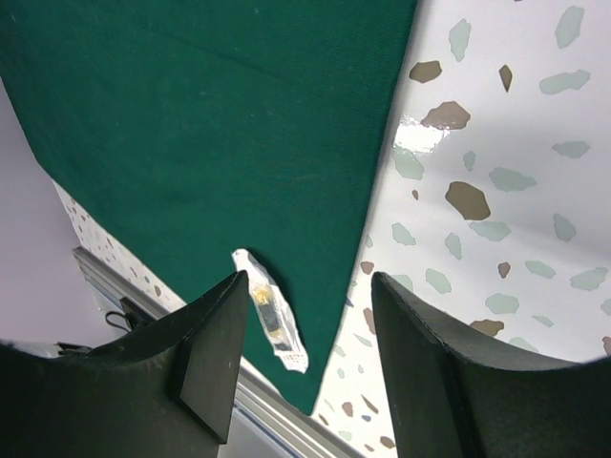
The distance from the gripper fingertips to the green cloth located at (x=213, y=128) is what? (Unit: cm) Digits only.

15.8

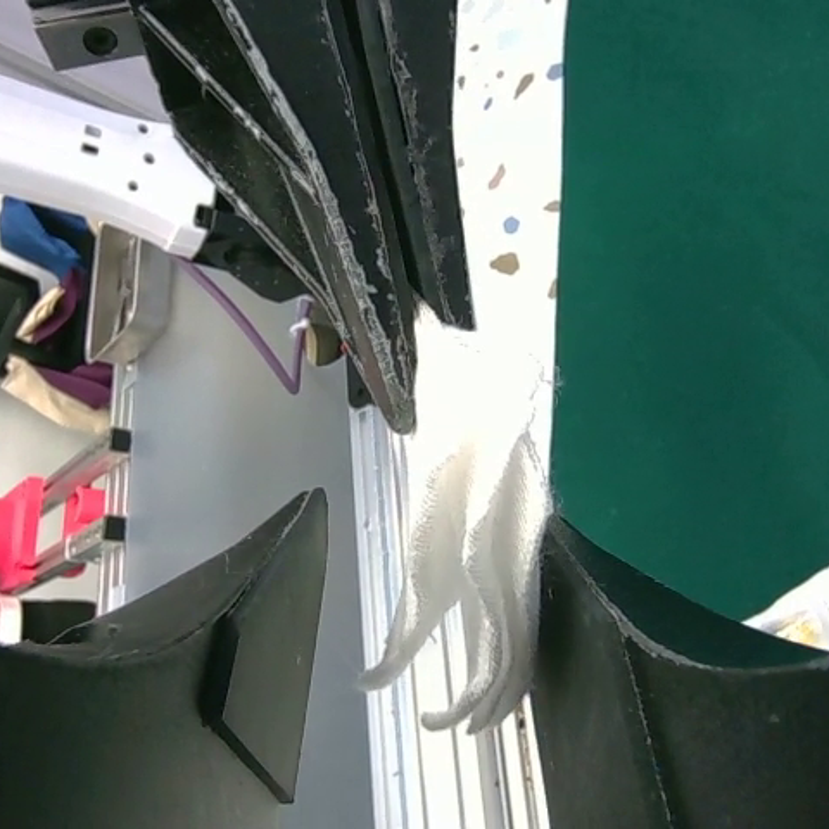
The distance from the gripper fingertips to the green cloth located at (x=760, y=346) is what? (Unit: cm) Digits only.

21.7

